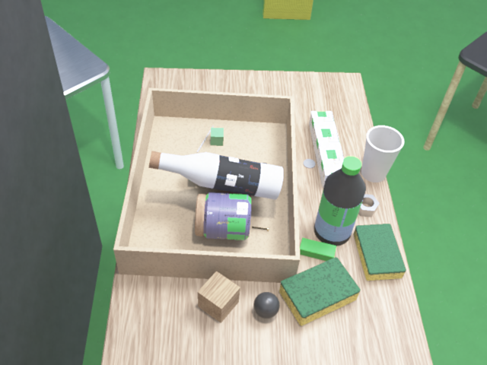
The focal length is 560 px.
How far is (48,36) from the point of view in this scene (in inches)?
49.27

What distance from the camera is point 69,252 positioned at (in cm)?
146.5

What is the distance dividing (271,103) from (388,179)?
1117 millimetres

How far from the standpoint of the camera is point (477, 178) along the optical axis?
7.176ft

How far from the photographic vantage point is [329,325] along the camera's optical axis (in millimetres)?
916

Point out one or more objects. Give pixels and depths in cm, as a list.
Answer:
- nut (370, 202): 107.5 cm
- jar (223, 216): 95.5 cm

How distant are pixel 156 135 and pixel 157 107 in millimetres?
64

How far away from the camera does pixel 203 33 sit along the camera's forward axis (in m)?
2.715

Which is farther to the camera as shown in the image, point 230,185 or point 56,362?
point 56,362

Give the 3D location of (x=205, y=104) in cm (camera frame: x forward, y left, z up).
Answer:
(118.1, 8.1, 16.4)

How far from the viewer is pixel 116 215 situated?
1.985 m

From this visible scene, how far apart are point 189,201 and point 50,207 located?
40.7 centimetres

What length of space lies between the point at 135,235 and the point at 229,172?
20.8 centimetres

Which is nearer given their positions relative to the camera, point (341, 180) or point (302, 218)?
point (341, 180)

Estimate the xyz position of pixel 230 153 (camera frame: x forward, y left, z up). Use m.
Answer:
(1.151, 0.027, 0.060)

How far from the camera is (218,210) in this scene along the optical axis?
3.138 feet

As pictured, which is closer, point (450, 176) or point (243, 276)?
point (243, 276)

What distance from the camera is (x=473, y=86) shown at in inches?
100.64
